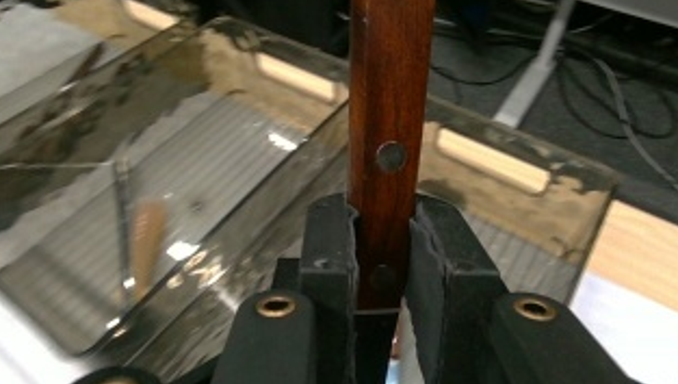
Which one is more distant from the lens: the point at (185,81) or the point at (455,374)? Answer: My answer is the point at (185,81).
Range to the point at (170,105), in cm? Round it. Answer: 40 cm, roughly.
Camera-to-point at (594,27) range, in cm? Round it. Answer: I'd estimate 169 cm.
How far from the camera would you say the point at (330,333) is, in cm? Round it. Answer: The depth is 7 cm.
Distance between the point at (170,105) and the point at (455,374) please
Answer in cm. Round it. Answer: I'd say 37 cm.
Which one is deeper in the image, the point at (209,298) or the point at (224,181)? Answer: the point at (224,181)
How far is the point at (330,333) from the point at (224,181), in cm? Round it. Answer: Roughly 32 cm in a straight line.
distance from the point at (209,298) to the point at (594,27), in cm? Round it. Answer: That's roughly 187 cm.
